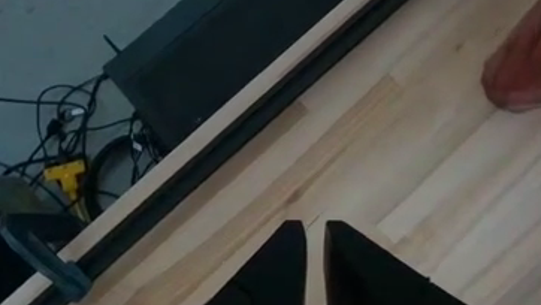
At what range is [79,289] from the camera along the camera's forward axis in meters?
0.41

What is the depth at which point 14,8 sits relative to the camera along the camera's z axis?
1448mm

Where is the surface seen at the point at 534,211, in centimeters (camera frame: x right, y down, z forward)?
(22.9, 5.1, 41.5)

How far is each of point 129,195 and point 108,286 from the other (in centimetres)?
8.4

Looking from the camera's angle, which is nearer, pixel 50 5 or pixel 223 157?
pixel 223 157

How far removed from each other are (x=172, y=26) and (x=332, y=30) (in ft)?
1.57

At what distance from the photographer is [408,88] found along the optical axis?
17.48 inches

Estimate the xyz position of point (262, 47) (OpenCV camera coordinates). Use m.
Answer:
(-0.014, -0.179, 0.832)

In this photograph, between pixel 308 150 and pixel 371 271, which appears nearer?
pixel 371 271

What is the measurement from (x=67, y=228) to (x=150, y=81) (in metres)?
0.41

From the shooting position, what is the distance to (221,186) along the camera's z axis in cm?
44.2

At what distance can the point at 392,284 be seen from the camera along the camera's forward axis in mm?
73

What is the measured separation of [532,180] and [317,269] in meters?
0.20

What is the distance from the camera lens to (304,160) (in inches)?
17.34

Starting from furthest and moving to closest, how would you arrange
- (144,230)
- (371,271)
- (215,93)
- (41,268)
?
(215,93), (144,230), (41,268), (371,271)

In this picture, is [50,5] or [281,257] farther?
[50,5]

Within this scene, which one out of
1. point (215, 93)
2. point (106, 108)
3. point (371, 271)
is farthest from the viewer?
point (106, 108)

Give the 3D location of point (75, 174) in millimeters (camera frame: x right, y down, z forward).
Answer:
(-512, 57, 1274)

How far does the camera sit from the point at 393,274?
0.251ft

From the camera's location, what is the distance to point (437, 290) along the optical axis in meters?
0.07

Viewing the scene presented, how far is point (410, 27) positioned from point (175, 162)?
0.25 m

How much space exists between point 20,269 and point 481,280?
990 mm

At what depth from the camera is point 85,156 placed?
1316 millimetres
